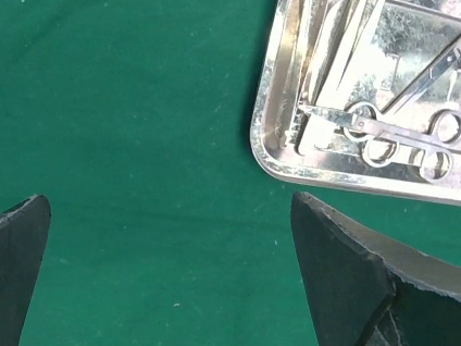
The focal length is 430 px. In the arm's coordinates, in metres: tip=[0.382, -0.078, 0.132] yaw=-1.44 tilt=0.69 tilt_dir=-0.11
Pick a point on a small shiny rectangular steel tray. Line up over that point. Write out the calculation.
Small shiny rectangular steel tray: pixel (402, 34)
Spot straight below the gripper: (142, 138)
Gap right in the image ≈ 0.176 m
Gap up in the image ≈ 0.065 m
Image right, in the arm's axes = (cos(yaw), sin(yaw)) = (cos(-1.44), sin(-1.44)) = (0.130, -0.991)
Image up, in the arm's axes = (-sin(yaw), cos(yaw)) = (0.991, 0.130)
Move = gap right · image right + gap up · image up = 0.176 · (0.130, -0.991) + 0.065 · (0.991, 0.130) = (0.087, -0.166) m
Goal = tip + move = (0.382, -0.078) + (0.087, -0.166) = (0.469, -0.244) m
Distance to move = √(0.087² + (-0.166)²) = 0.187 m
Lined up before moving (within 0.02 m)? 0.187 ≥ 0.02, so no
